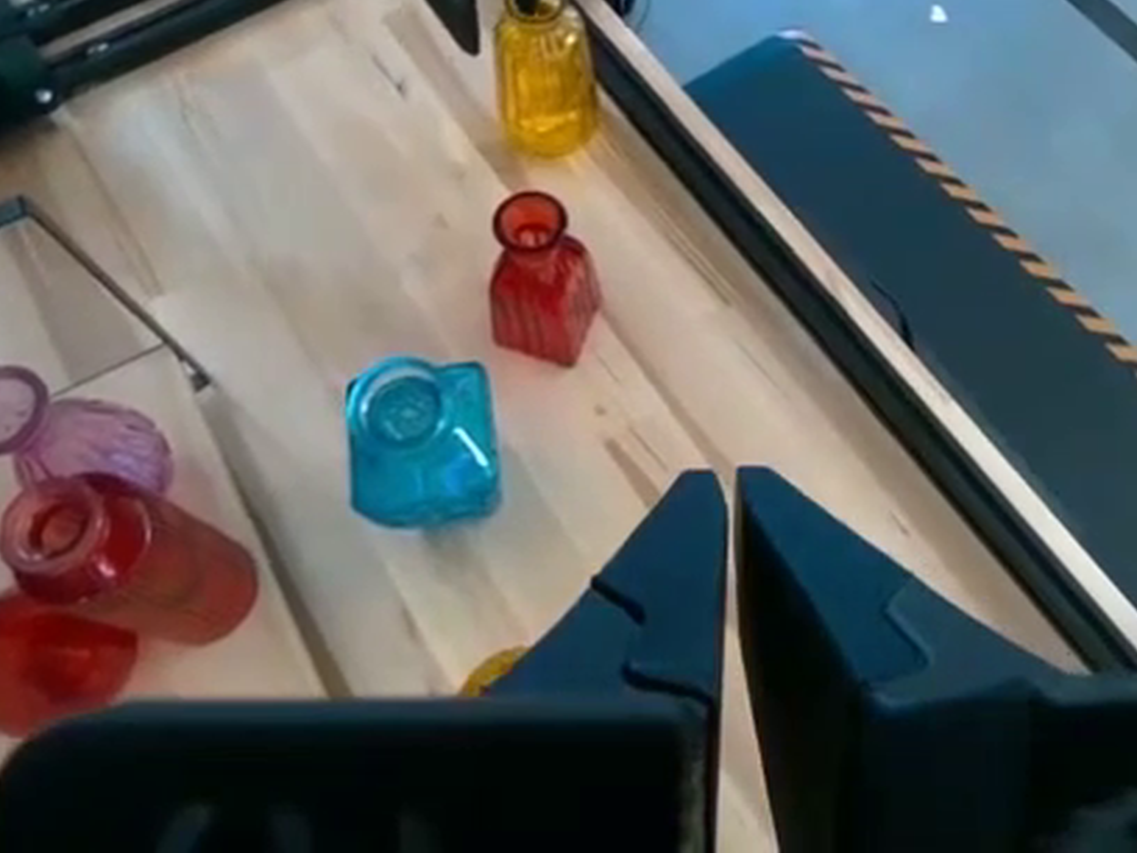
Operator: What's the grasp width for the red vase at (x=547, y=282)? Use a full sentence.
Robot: In reality, the red vase at (x=547, y=282) is 59 mm wide.
